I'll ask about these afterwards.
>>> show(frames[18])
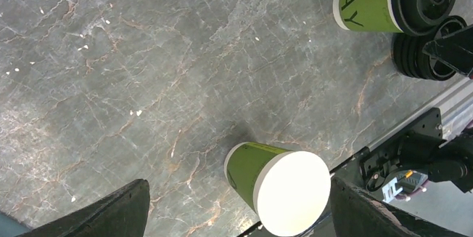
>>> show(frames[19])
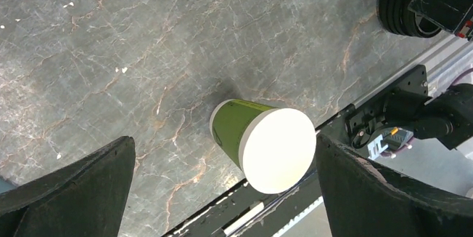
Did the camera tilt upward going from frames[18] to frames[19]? no
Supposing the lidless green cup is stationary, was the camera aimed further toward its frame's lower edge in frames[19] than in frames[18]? yes
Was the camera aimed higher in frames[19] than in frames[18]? no
